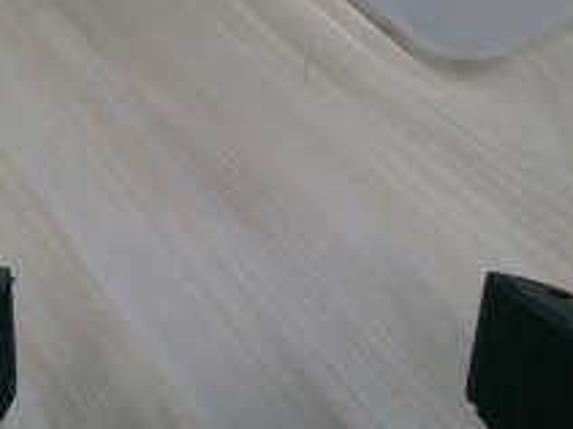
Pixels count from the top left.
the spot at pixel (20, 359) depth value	12.3 centimeters
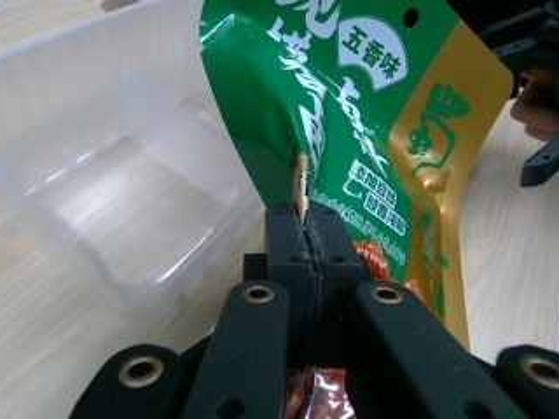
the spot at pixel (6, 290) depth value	20.9 centimeters
